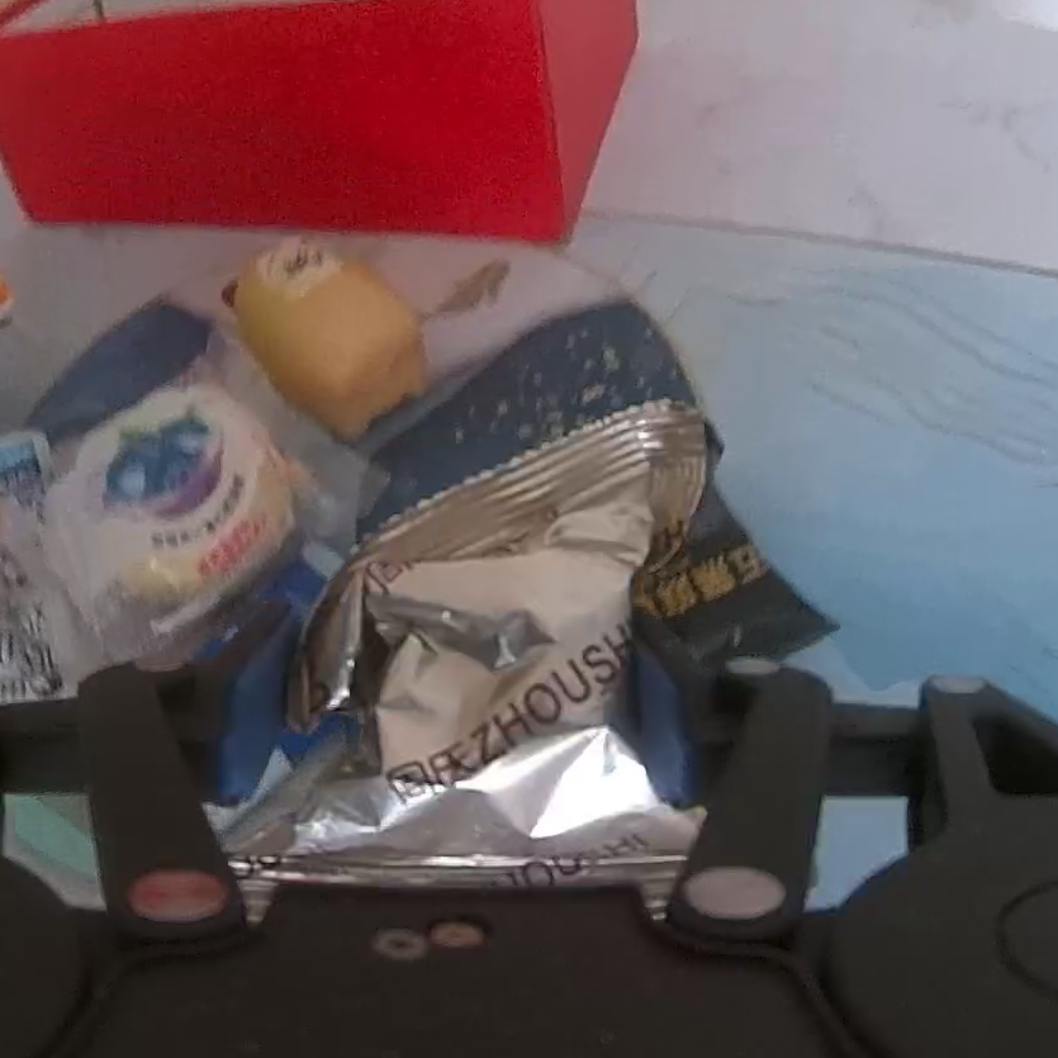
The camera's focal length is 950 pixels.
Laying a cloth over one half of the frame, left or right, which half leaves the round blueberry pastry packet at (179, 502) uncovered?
right
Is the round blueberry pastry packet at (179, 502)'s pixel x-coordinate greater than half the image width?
no
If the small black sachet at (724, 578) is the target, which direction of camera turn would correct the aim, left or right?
right
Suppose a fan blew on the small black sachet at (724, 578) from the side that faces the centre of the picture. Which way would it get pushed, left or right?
right
